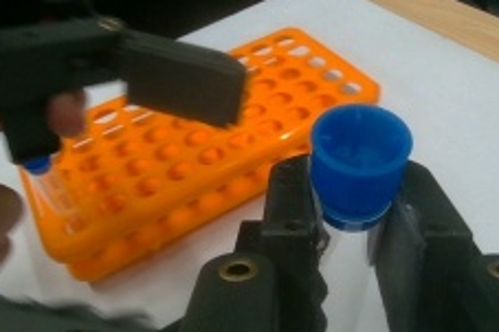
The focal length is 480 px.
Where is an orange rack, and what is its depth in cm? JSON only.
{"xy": [157, 170], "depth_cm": 30.6}
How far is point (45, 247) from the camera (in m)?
0.273
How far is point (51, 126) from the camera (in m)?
0.151
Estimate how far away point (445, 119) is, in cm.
38.3
